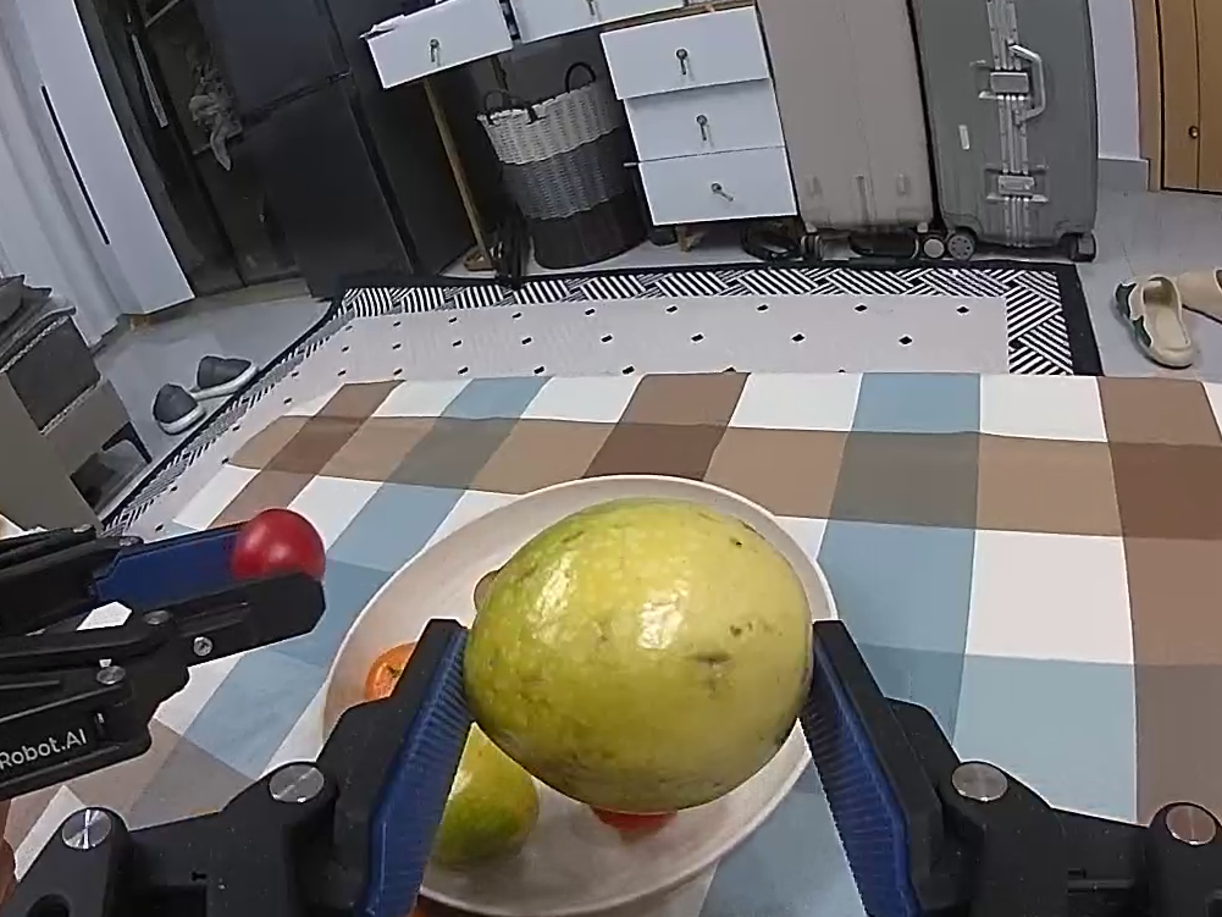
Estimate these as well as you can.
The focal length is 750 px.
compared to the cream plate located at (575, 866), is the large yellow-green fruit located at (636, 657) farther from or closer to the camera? closer
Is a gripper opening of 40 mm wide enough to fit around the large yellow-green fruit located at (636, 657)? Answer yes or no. no
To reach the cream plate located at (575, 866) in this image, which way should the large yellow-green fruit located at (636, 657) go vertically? down
